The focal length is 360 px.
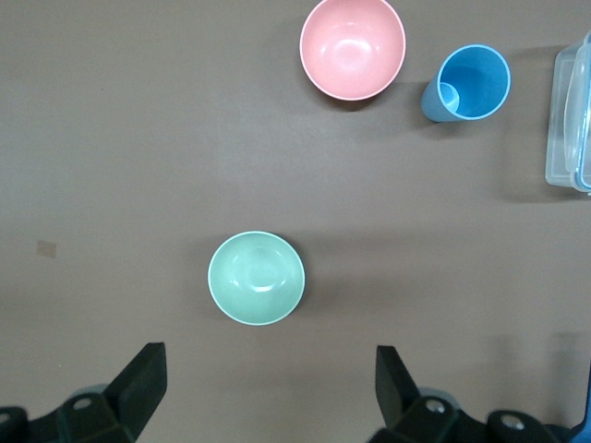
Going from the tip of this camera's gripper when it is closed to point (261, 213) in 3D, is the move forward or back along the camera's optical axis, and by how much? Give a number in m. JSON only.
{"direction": "forward", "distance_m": 0.375}

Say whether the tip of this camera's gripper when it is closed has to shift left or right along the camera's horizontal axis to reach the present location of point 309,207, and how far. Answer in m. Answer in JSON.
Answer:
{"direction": "right", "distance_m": 0.029}

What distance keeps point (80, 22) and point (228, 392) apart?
0.60 m

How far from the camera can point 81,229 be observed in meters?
0.55

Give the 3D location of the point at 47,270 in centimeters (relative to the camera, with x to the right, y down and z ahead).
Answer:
(-39.4, 7.6, 55.8)

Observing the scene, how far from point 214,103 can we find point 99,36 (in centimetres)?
19.2

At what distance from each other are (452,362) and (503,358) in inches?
3.17

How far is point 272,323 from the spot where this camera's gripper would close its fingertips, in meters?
0.41

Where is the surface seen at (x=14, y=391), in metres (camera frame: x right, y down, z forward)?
(-0.468, 0.279, 0.586)

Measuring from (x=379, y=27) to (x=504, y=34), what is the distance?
18.3cm

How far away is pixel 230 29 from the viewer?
50.6 centimetres

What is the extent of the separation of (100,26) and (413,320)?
63.7cm

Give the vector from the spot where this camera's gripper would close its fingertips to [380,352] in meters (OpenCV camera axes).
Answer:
(0.043, -0.010, -0.026)

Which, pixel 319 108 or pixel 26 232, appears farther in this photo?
pixel 26 232

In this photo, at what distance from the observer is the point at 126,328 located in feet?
1.86

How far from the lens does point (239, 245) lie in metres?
0.52

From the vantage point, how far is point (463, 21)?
49.6 centimetres

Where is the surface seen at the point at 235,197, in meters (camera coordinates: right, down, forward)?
(-0.094, -0.037, 0.536)

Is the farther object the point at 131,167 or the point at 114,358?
the point at 114,358

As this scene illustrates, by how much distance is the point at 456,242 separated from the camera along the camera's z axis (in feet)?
1.75

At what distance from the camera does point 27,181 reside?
54.1cm

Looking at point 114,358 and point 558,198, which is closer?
point 558,198

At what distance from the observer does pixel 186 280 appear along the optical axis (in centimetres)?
55.5

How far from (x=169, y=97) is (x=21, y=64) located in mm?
223

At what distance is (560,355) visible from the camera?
551 millimetres
